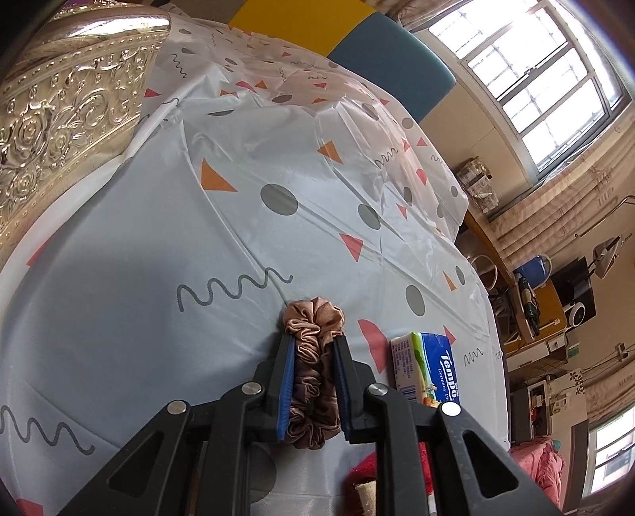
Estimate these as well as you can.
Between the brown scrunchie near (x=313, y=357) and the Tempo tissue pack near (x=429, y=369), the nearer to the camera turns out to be the brown scrunchie.
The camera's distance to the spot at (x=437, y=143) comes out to ninety-two centimetres.
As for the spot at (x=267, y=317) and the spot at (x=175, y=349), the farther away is the spot at (x=267, y=317).
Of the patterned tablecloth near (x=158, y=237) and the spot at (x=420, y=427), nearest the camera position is the spot at (x=420, y=427).
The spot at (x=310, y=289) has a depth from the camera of fifteen centimetres.
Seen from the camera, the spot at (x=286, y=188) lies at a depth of eighteen centimetres.
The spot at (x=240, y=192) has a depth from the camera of fifteen centimetres.
